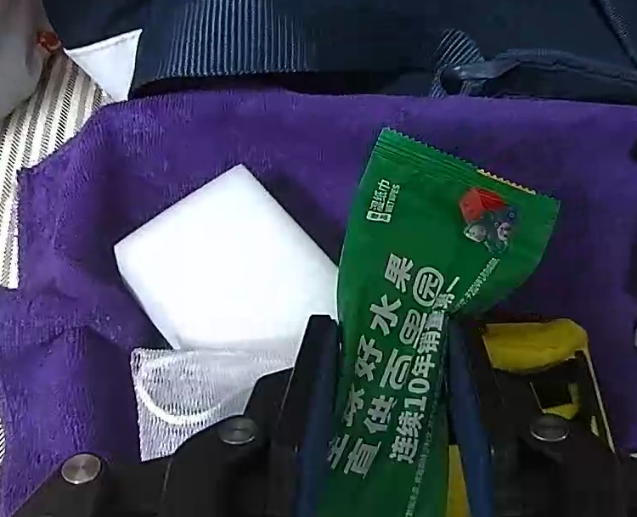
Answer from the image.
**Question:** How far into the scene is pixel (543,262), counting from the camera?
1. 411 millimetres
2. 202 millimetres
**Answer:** 2

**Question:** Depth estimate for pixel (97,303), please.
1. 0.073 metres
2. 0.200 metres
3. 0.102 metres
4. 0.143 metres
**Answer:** 4

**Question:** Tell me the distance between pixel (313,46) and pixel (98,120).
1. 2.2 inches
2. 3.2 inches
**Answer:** 2

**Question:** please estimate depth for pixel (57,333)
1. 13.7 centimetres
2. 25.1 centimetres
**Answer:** 1

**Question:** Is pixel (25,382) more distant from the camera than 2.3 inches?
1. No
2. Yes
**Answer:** 2

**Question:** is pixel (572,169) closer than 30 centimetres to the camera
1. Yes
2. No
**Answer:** 1

